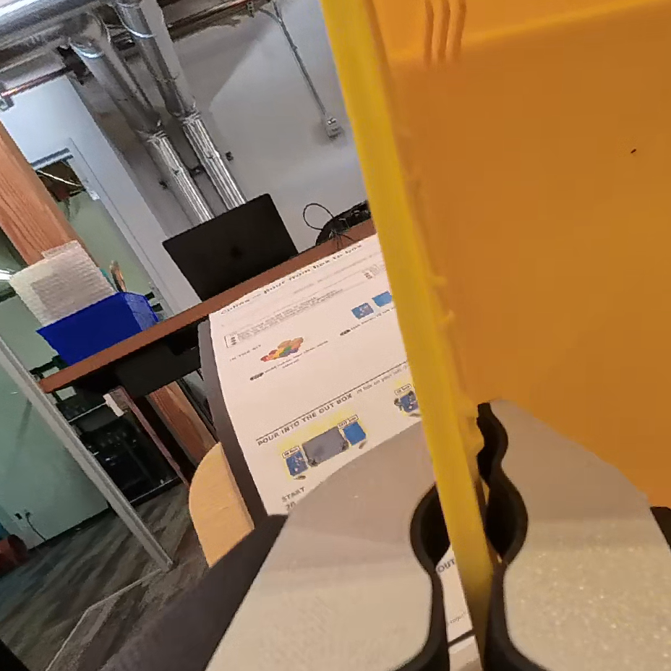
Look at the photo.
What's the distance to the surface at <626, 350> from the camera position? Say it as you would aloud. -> Sixteen centimetres
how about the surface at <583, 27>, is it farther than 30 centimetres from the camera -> No
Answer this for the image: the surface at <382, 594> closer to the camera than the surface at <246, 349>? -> Yes
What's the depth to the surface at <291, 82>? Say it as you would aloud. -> Four hundred sixty-eight centimetres
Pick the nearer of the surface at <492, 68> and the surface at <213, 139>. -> The surface at <492, 68>
